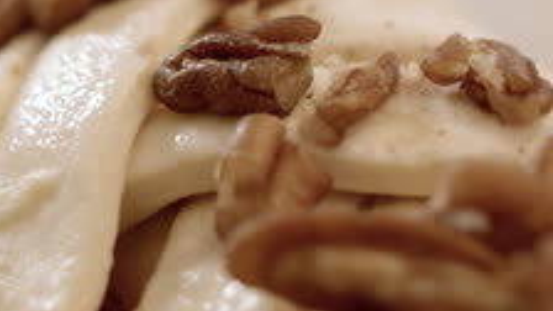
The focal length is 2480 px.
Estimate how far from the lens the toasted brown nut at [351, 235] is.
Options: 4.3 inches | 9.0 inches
9.0 inches
